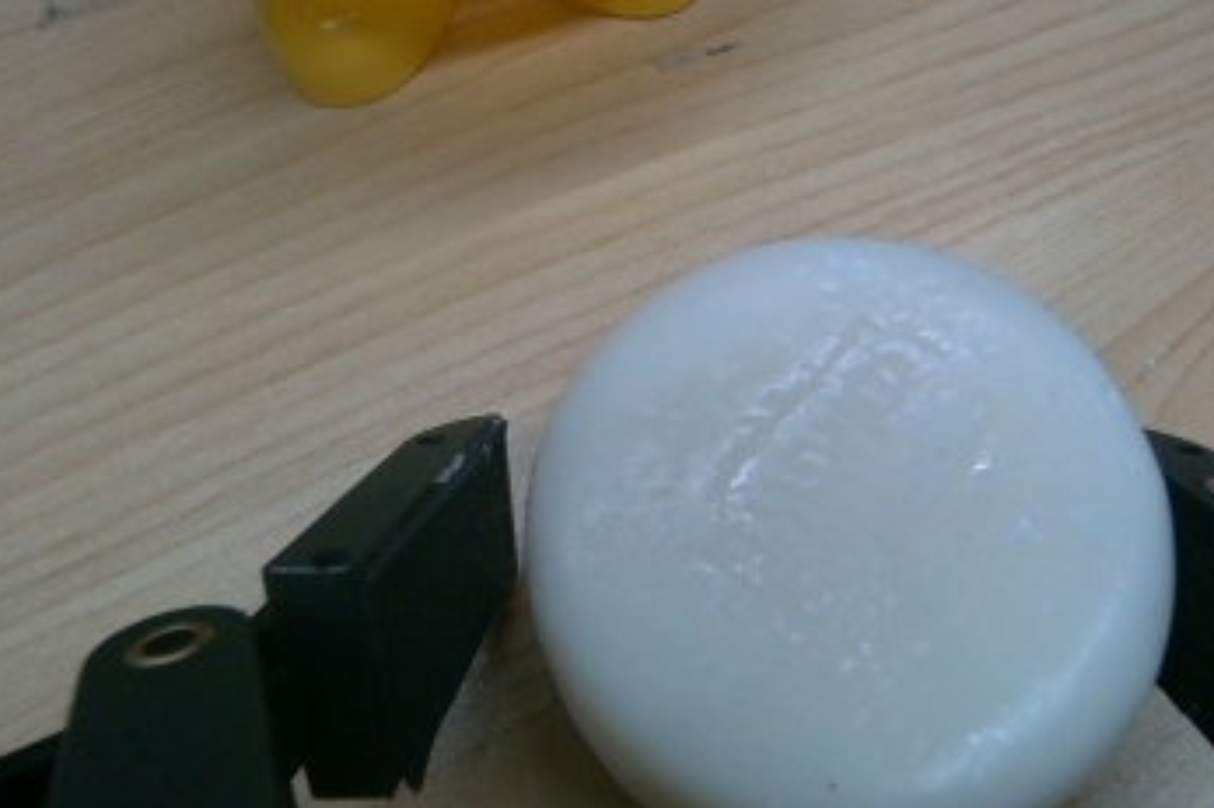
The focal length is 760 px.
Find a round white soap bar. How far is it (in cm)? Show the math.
Location: (851, 550)
Edges: (530, 540), (1170, 540)
Apparent size = 1170 - 530 = 640 px
Actual size ≈ 5.8 cm
Depth = focal length × actual size / apparent size = 760 × 5.8 / 640 = 6.9 cm
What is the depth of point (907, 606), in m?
0.064
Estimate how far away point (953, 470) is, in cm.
6.8
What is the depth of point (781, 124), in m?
0.144
